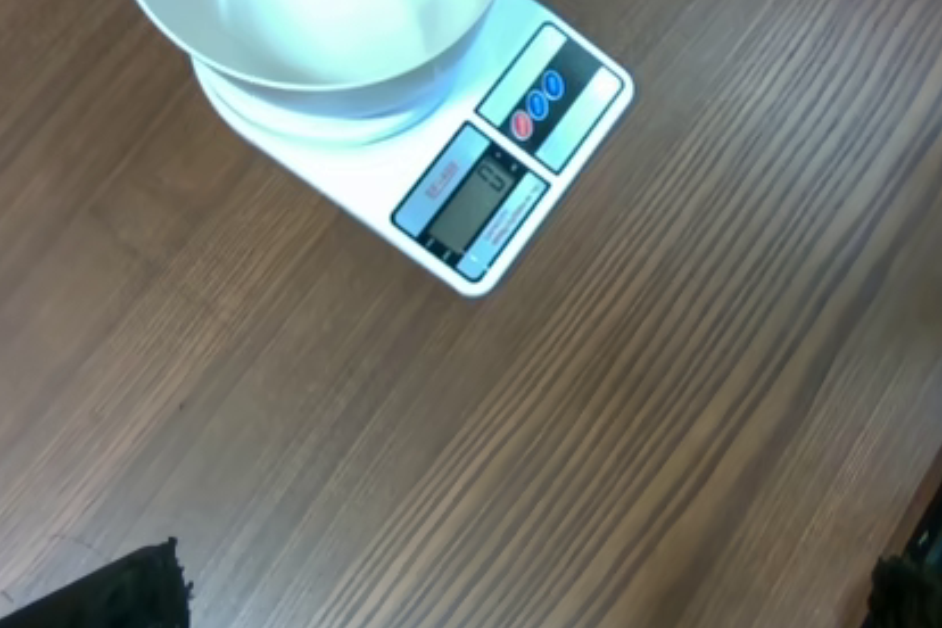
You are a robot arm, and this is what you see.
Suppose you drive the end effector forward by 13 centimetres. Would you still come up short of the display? yes
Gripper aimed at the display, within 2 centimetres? no
